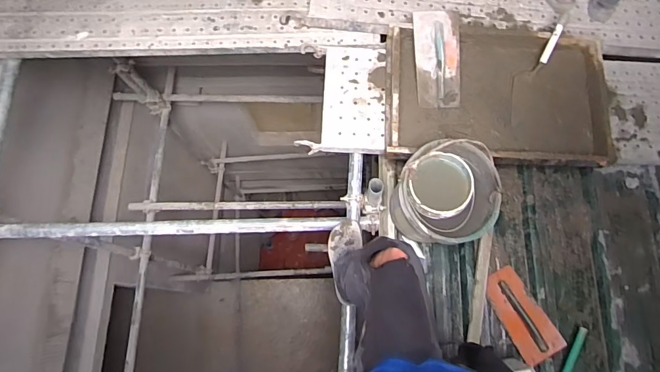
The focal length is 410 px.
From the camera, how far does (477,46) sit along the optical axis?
1462 millimetres

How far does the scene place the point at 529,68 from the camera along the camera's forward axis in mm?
1480

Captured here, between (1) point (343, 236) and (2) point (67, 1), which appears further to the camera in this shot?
(2) point (67, 1)

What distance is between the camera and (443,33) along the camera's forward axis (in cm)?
142.1

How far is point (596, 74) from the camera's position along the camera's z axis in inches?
56.16

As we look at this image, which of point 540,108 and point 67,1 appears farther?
point 67,1

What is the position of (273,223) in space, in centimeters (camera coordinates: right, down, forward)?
(-20.3, 13.8, 159.0)

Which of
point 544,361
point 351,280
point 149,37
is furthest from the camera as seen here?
point 149,37

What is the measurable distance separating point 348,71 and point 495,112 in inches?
22.27

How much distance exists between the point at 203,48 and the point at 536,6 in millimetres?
1337

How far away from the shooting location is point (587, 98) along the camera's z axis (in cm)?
142.8

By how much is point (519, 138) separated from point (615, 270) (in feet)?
2.14

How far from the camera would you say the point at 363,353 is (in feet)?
2.51

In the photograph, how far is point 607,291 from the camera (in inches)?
57.72

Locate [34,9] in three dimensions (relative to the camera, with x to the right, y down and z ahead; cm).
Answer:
(-113.5, -68.6, 173.1)

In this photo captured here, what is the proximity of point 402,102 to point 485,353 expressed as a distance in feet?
2.95

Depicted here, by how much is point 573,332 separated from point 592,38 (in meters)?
1.07

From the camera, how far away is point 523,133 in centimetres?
142.5

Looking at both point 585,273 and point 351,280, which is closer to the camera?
point 351,280

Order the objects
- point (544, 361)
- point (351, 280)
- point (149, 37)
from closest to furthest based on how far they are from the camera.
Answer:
point (351, 280)
point (544, 361)
point (149, 37)

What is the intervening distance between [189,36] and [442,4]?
0.99m

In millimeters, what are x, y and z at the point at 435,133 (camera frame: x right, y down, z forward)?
(378, -186, 1438)

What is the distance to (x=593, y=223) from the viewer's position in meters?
1.51
